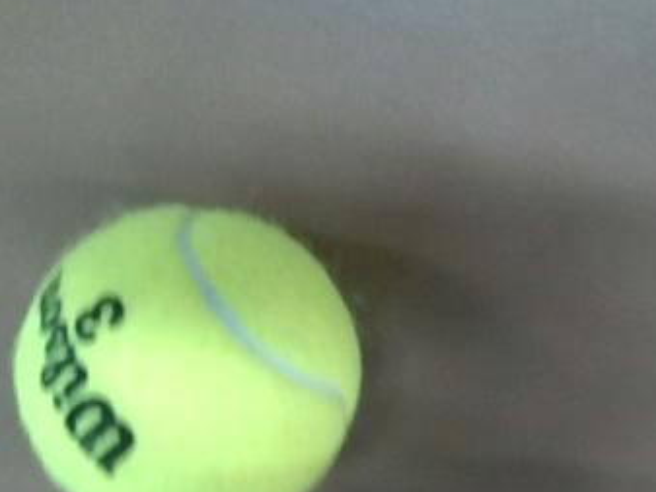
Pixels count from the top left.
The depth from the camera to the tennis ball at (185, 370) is 0.13 meters.
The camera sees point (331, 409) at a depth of 0.14 meters.
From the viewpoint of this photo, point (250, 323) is 0.13 meters away.
